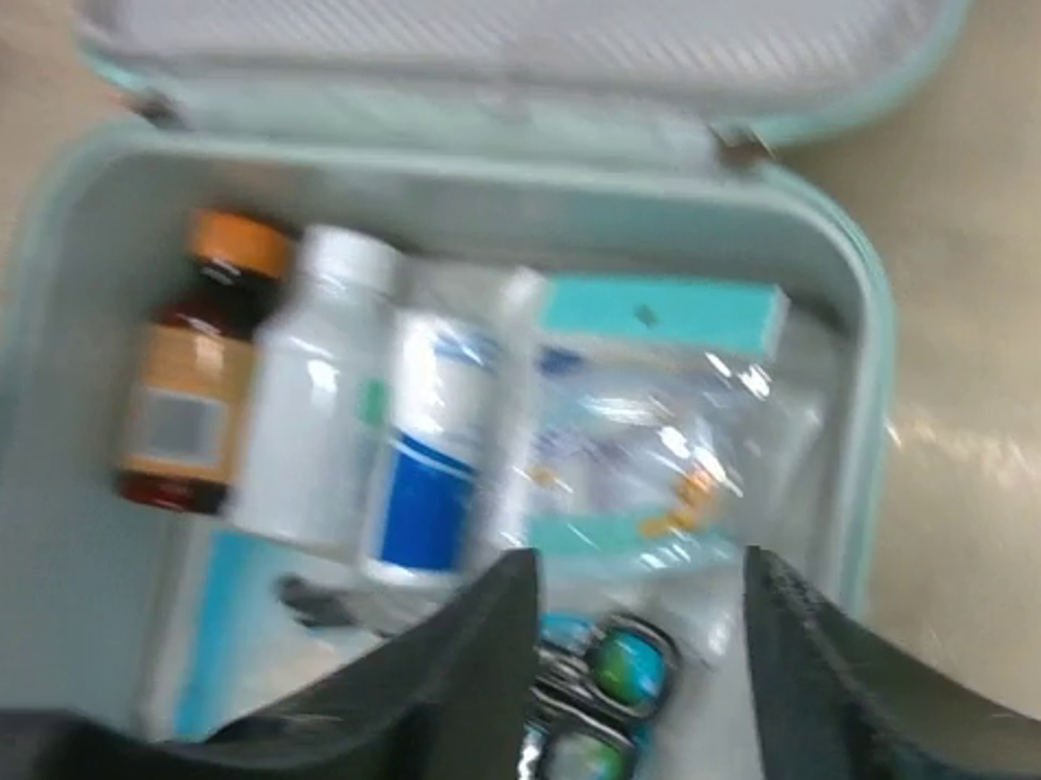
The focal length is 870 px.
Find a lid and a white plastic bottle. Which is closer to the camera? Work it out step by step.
Lid: pixel (783, 36), depth ~ 20.2 cm
White plastic bottle: pixel (318, 386), depth ~ 26.6 cm
Compare the depths: 20.2 < 26.6
Answer: lid
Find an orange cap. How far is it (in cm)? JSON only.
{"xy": [231, 239], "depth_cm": 28.5}
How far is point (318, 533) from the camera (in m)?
0.27
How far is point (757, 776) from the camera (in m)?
0.27
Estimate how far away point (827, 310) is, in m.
0.26
